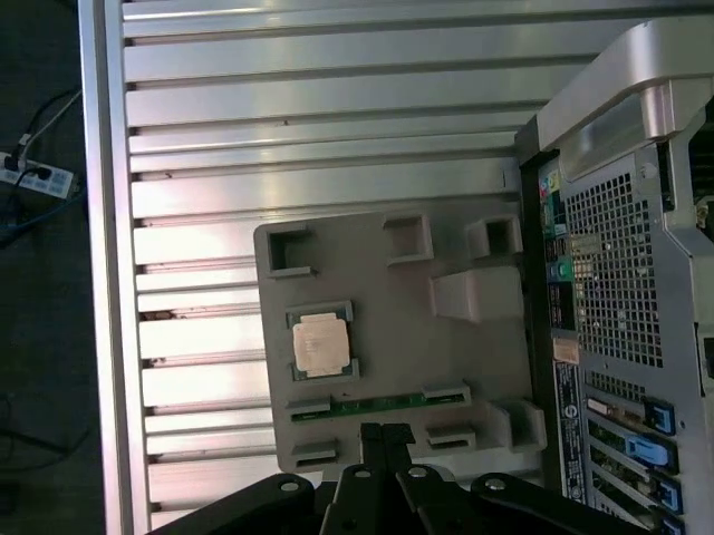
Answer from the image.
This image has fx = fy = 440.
Query: Which one's nearer, the case wall located at column 614, row 336 or the green memory stick located at column 374, row 402?
(A) the green memory stick
(B) the case wall
Result: B
Query: How much extra distance from the camera does the cpu located at column 320, row 344 have compared with the spot at column 591, row 153?
(A) 18.3 cm
(B) 31.7 cm
(C) 10.6 cm
(D) 6.2 cm
Result: D
Query: Taking 20 cm as the threshold, is the tray located at column 391, row 290 beyond it from the camera?
(A) Yes
(B) No
Result: A
Query: Would you say the spot at column 664, row 253 sits under 40 cm away from the camera?
(A) No
(B) Yes
Result: B
Query: the spot at column 495, row 332 further than 20 cm from cam
(A) Yes
(B) No
Result: A
Query: In this picture, how far from the camera is the spot at column 677, row 396?
(A) 31.4 cm
(B) 22.3 cm
(C) 44.4 cm
Result: B
